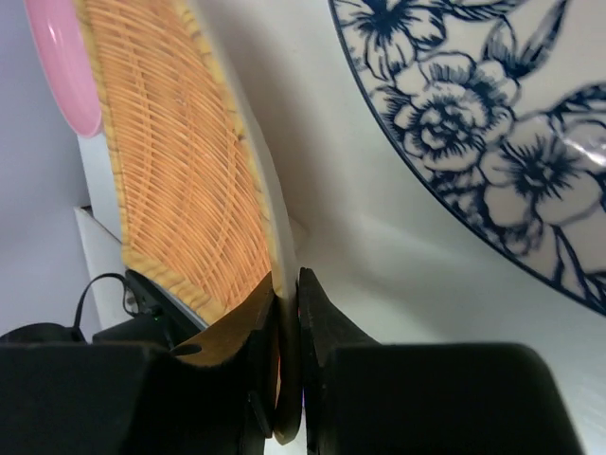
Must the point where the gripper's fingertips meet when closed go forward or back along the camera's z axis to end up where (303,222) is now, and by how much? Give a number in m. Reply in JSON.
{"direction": "forward", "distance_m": 0.027}

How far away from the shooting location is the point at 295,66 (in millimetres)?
154

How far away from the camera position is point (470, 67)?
97 millimetres

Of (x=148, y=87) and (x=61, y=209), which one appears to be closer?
(x=148, y=87)

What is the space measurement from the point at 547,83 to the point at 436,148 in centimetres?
2.8

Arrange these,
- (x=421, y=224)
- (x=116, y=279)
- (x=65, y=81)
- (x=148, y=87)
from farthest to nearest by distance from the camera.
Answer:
1. (x=116, y=279)
2. (x=65, y=81)
3. (x=148, y=87)
4. (x=421, y=224)

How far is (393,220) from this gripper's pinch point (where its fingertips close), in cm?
4.6

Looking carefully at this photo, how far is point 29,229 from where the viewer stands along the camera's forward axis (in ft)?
1.608

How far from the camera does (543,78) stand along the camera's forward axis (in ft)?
0.287

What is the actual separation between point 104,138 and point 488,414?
40.4 centimetres

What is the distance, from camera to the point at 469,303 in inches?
4.92

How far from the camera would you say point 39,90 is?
1.479 feet

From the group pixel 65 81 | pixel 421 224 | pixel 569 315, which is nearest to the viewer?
pixel 569 315

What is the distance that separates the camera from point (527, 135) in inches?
3.56

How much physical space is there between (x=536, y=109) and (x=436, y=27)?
0.112 feet

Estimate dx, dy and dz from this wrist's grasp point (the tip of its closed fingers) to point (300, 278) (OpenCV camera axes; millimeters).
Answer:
(4, -2, -18)

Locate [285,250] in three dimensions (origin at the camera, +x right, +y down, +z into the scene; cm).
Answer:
(-0.6, 0.6, 11.8)

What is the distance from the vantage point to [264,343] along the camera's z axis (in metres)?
0.083

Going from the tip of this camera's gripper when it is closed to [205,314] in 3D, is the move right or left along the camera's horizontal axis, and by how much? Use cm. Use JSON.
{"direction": "left", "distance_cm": 5.4}

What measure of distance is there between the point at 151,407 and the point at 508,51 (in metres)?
0.105

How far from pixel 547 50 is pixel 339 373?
93mm

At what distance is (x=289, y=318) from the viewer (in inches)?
4.61

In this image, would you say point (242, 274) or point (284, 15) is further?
point (242, 274)

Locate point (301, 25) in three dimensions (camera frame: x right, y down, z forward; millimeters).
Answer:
(-1, -81, 146)

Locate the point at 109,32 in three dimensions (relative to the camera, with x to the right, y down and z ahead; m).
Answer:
(-0.098, -0.099, 0.185)

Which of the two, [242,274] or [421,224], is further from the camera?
[242,274]

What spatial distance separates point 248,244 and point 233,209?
0.064 ft
